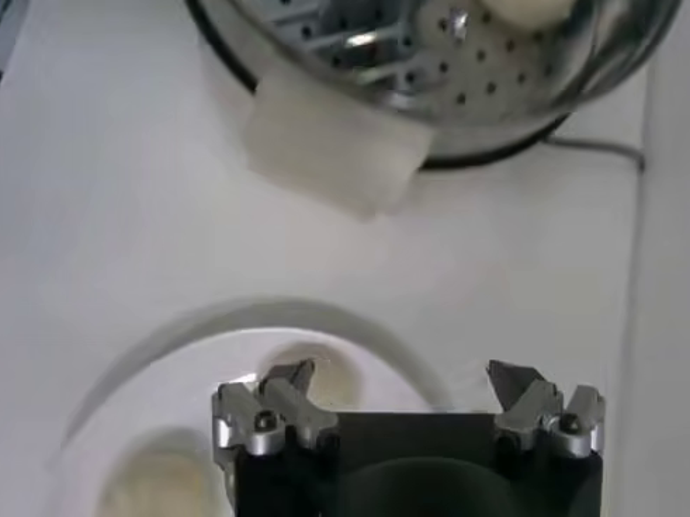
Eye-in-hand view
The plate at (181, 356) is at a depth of 34.5 centimetres.
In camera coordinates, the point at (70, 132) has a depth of 38.2 centimetres.
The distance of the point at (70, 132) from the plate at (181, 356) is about 20.1 centimetres.
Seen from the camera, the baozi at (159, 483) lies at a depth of 34.4 centimetres.
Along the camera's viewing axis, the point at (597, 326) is 41.7 centimetres out.
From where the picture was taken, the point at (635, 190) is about 44.4 centimetres away.
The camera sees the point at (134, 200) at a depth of 37.9 centimetres.
